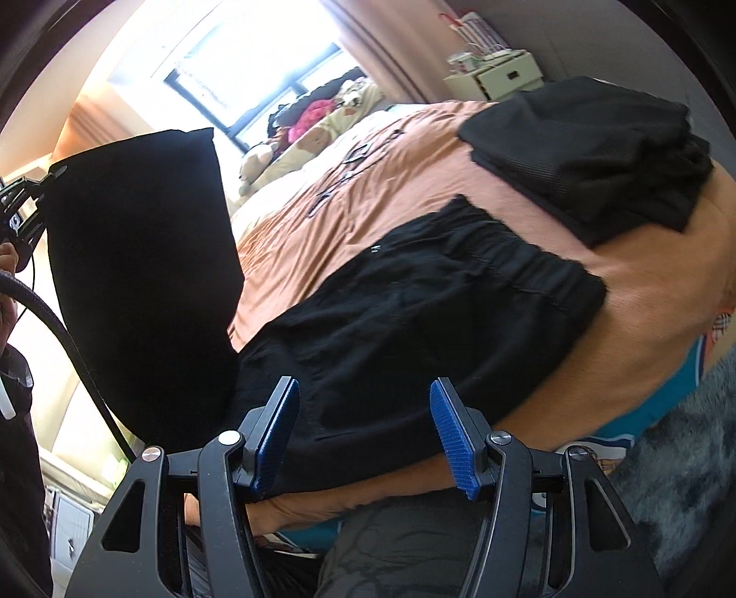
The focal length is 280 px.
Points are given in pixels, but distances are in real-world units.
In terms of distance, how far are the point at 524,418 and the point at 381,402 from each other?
0.109 meters

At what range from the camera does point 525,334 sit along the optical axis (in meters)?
0.174

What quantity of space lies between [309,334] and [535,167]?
0.290 metres

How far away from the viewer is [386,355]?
0.221 m

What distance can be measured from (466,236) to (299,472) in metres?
0.250

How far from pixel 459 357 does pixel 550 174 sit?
19.3 cm

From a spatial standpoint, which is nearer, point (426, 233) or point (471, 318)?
point (471, 318)

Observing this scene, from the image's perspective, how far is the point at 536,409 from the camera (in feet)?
0.593

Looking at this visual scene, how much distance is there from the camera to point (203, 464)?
63 millimetres

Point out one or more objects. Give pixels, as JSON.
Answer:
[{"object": "folded garments", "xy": [594, 152]}]

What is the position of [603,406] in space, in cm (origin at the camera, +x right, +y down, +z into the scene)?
(17.5, 6.7, 15.1)

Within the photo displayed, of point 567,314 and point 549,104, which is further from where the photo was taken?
point 549,104

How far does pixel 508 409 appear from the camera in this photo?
0.179 meters

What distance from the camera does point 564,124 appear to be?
0.675 ft

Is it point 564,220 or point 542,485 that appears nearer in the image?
point 542,485

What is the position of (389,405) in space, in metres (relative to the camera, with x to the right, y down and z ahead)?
(0.019, 0.066, 0.206)

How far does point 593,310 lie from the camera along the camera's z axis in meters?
0.161

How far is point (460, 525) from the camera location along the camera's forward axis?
0.177 meters
